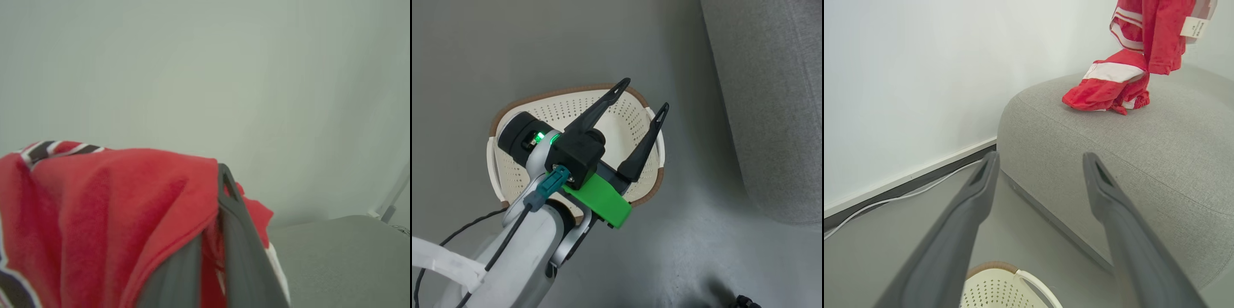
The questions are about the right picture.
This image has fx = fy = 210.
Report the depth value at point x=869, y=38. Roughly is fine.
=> Estimated at 34cm.
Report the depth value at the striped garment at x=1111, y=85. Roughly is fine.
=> Estimated at 34cm.
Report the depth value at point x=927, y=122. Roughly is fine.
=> Estimated at 51cm.
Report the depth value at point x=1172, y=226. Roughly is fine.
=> Estimated at 29cm.
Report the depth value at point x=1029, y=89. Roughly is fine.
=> Estimated at 49cm.
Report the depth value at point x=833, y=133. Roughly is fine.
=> Estimated at 38cm.
